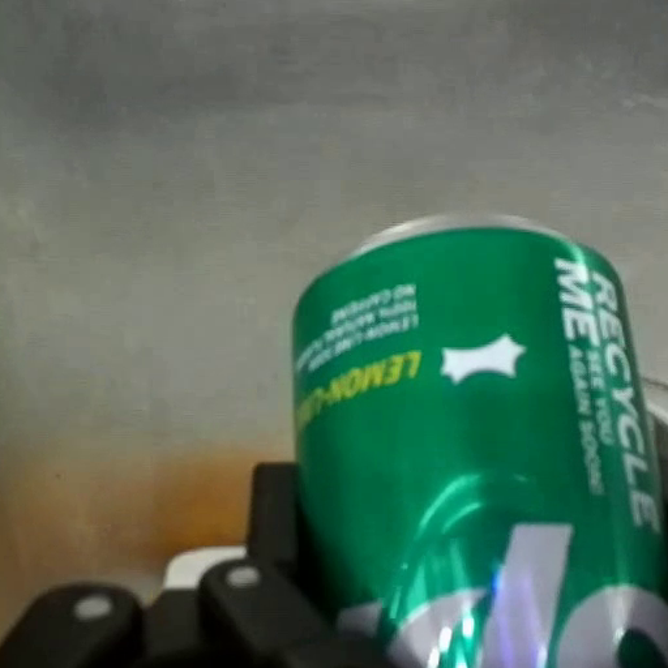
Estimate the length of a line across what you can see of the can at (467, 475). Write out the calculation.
Physical size ≈ 5.3 cm
Edge pixels: (301, 494), (658, 454)
Size in pixels = sqrt((658 - 301)^2 + (494 - 454)^2) = 359 px
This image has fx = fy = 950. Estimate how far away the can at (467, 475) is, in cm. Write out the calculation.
Distance = focal length * physical size / size in pixels = 950 * 5.3 / 359 = 14.0 cm
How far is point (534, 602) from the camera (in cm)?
12.3
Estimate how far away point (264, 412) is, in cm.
28.6
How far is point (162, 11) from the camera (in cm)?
20.1
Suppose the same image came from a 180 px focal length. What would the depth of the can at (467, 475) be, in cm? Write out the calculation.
Distance = focal length * physical size / size in pixels = 180 * 5.3 / 359 = 2.7 cm
